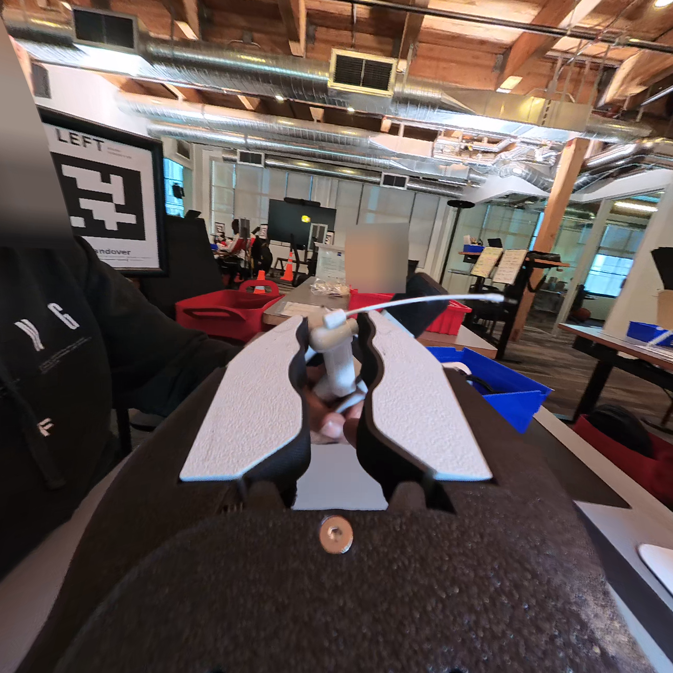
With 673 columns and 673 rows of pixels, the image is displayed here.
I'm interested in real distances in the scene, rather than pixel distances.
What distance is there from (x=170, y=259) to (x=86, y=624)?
1190 mm

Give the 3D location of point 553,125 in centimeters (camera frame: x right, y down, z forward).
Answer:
(243.6, -237.3, 317.2)

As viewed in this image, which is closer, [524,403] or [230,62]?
[524,403]

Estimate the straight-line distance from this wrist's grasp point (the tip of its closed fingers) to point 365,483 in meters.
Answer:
0.307

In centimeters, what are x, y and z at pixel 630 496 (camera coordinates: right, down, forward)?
(44.0, 24.0, 42.3)

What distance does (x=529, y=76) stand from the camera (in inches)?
135.80

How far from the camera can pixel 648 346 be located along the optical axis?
1.625m

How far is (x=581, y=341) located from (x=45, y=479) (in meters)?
2.541

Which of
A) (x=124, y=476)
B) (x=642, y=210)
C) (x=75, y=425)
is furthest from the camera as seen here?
(x=642, y=210)

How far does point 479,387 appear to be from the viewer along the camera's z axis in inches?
24.85

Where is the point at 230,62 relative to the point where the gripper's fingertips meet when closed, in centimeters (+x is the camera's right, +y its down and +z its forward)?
(-113.9, -293.8, 289.0)

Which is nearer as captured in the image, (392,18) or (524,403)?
(524,403)

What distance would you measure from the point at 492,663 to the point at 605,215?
6.697 metres

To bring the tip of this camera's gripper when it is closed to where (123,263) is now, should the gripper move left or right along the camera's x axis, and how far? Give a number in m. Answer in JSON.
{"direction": "left", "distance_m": 0.507}

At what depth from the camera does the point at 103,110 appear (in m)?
4.231

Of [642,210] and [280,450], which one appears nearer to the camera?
[280,450]

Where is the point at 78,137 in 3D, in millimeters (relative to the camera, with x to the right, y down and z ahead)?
(-503, -389, 551)

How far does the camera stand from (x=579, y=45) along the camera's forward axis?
300.4 cm

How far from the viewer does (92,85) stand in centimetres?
406.2

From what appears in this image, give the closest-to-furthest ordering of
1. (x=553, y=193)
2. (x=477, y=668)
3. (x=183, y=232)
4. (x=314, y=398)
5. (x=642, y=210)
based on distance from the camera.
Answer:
(x=477, y=668)
(x=314, y=398)
(x=183, y=232)
(x=553, y=193)
(x=642, y=210)

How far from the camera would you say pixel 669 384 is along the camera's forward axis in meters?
1.379

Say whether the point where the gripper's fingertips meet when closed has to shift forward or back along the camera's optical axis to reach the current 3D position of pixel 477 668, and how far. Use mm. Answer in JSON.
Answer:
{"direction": "back", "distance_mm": 107}

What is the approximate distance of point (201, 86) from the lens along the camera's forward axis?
3.422 meters

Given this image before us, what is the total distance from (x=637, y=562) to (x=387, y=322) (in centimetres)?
46.5

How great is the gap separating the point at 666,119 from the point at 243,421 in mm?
5741

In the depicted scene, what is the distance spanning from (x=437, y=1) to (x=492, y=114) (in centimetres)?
118.2

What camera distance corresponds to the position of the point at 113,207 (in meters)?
0.625
